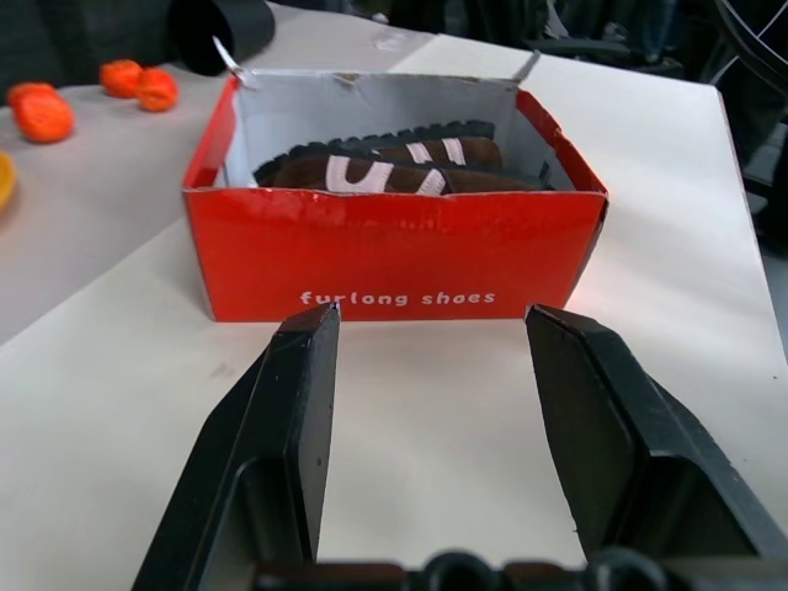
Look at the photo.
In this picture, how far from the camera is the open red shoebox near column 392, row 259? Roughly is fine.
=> Depth: 23 centimetres.
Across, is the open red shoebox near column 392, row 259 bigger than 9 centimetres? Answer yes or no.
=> Yes
